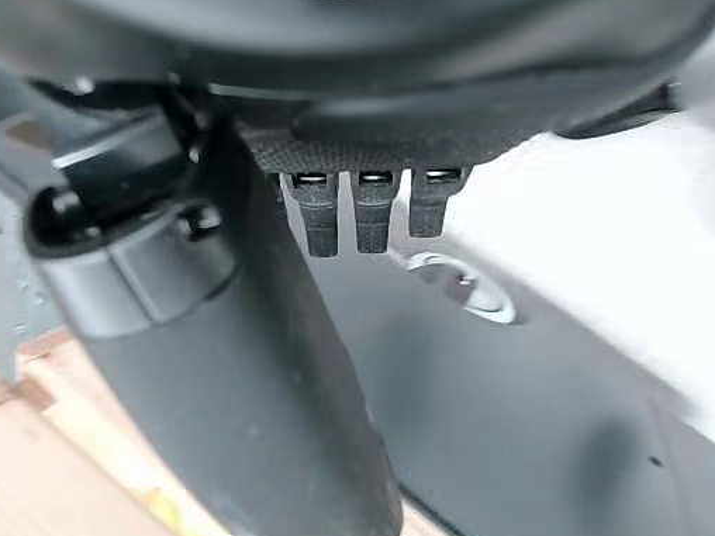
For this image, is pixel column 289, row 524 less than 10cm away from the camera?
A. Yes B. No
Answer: A
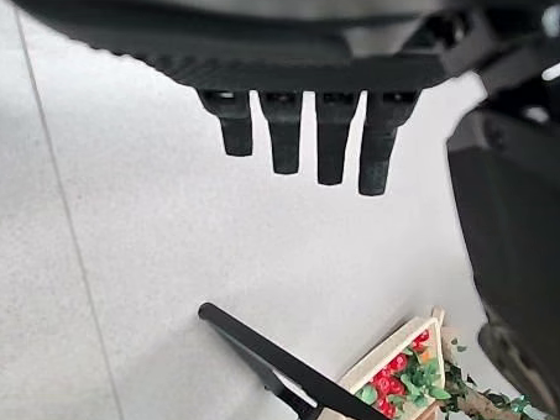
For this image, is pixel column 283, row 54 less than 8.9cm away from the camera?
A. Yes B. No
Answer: A
